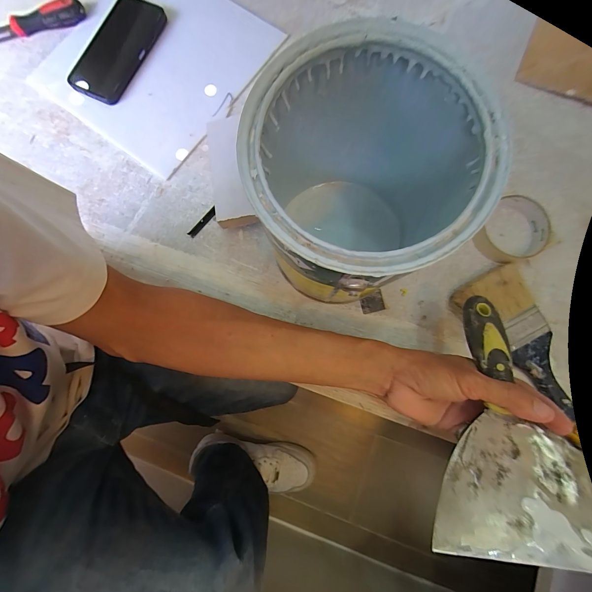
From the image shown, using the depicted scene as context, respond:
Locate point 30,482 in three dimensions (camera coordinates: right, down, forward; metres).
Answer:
(-0.290, 0.204, 0.306)

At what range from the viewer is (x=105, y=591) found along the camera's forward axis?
21.5cm

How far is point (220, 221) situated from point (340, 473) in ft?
2.076

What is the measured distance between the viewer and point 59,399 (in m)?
0.361

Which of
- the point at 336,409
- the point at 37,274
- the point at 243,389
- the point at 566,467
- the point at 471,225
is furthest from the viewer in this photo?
the point at 336,409

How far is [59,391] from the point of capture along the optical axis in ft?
1.177

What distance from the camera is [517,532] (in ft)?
0.668

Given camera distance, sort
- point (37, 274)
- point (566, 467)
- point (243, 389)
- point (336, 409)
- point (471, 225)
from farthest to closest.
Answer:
point (336, 409) → point (243, 389) → point (566, 467) → point (37, 274) → point (471, 225)

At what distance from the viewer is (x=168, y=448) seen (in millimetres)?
689

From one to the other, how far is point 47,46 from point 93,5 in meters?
0.098

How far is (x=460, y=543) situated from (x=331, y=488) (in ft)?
1.728

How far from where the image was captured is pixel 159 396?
0.423 meters

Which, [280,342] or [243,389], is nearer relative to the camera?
[280,342]

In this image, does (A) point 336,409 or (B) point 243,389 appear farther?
(A) point 336,409

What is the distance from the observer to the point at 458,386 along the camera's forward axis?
0.765ft

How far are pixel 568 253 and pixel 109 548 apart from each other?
0.603 metres

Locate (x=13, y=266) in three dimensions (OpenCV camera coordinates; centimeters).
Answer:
(-17.7, -1.9, 17.5)

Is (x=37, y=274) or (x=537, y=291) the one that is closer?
(x=37, y=274)

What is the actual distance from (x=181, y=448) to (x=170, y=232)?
562mm

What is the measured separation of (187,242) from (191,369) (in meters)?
0.189

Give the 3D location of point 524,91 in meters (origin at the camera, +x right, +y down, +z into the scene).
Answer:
(0.334, -0.298, 0.409)

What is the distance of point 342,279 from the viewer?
190mm

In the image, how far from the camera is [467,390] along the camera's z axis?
23.2 centimetres
